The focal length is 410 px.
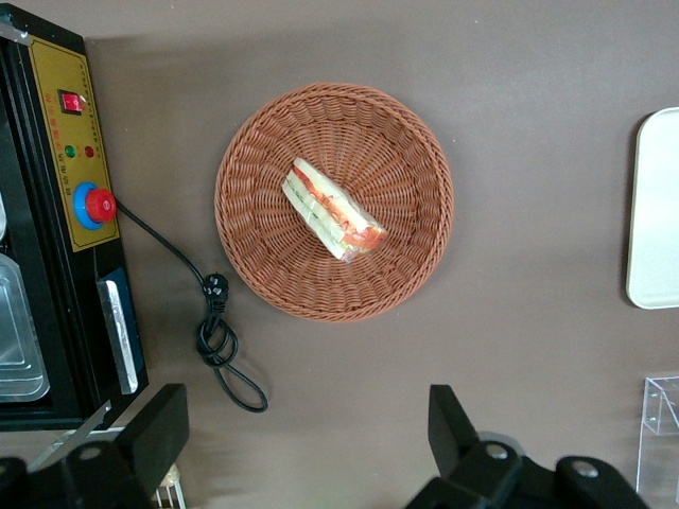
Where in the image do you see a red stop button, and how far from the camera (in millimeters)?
[101, 206], 495 millimeters

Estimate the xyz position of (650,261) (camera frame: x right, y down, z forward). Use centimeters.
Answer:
(41.9, 0.2, 55.5)

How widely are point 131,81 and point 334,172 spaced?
0.29m

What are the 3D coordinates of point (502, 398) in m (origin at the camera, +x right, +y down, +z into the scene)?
(0.241, 0.208, 0.617)

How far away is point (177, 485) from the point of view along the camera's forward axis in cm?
66.5

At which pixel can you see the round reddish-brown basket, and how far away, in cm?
[398,142], 51.6 cm

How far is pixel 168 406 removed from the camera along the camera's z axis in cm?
13.1

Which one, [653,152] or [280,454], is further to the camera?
[280,454]

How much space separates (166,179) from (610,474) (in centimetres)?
57.4

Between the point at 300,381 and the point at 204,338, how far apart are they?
0.16 m

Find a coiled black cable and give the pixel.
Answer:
(218, 338)

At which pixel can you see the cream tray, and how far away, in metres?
(657, 212), 0.539 metres

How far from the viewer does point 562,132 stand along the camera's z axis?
52.4 centimetres

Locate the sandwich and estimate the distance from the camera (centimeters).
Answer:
(332, 210), 45.8 centimeters

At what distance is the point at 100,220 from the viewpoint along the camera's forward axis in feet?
1.64

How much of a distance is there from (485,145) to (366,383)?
1.233 ft

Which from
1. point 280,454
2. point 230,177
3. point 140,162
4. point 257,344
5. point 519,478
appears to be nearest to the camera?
point 519,478

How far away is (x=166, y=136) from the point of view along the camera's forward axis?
542 millimetres

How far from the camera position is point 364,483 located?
2.171ft

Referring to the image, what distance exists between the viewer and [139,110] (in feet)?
1.76

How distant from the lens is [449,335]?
596mm

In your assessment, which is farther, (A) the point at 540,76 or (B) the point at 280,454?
(B) the point at 280,454
